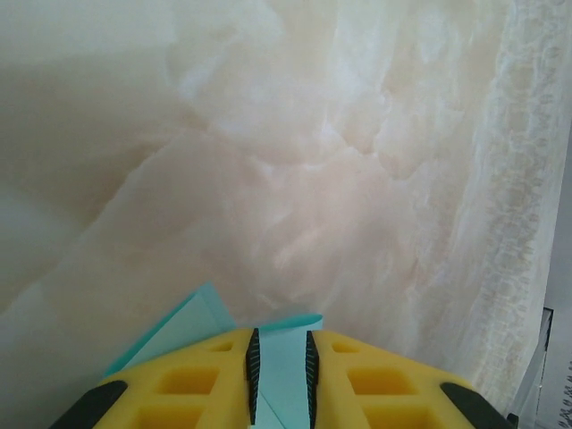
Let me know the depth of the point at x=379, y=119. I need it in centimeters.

Maybe 12.3 cm.

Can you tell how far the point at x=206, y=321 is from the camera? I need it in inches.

Looks like 3.4 in.

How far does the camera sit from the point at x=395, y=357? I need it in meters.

Depth: 0.074 m.

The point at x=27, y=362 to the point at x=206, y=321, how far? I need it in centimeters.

The distance is about 3.7 cm.

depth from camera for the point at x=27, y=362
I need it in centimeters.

Depth: 6.0 cm.

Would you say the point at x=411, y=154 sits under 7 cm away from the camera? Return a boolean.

false

